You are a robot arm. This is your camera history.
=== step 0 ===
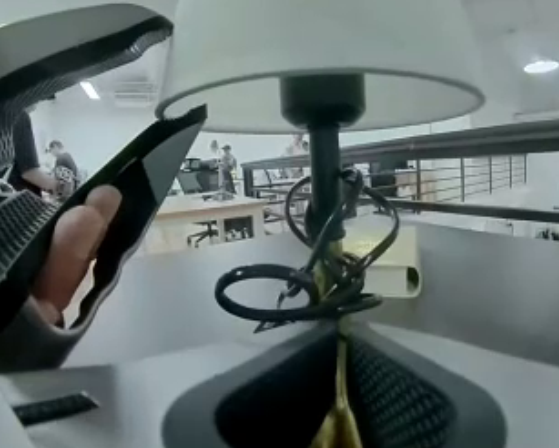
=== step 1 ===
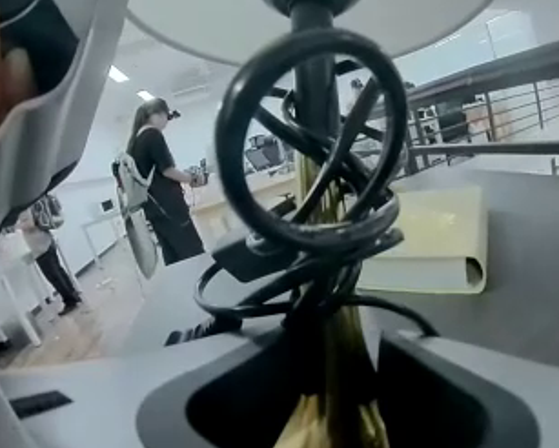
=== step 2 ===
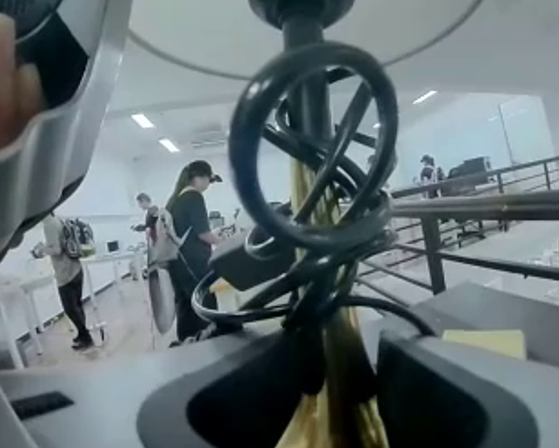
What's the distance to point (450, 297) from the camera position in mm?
I'd estimate 690 mm.

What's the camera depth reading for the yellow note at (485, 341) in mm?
That's 397 mm.

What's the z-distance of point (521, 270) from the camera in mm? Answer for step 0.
Its depth is about 324 mm.

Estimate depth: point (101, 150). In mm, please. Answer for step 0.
The camera is 5910 mm from point (101, 150).

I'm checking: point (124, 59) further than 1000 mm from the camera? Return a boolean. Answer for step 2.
True

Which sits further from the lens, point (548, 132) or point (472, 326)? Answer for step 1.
Point (548, 132) lies farther out.

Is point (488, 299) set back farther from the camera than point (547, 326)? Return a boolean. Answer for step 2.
True

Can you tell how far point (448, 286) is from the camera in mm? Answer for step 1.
Depth: 245 mm.

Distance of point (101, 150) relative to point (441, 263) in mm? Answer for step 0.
Straight line: 7235 mm.

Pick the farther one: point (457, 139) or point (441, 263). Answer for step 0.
That's point (457, 139).

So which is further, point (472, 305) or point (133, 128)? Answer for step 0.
Point (133, 128) is more distant.

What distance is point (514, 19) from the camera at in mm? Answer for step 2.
2242 mm.

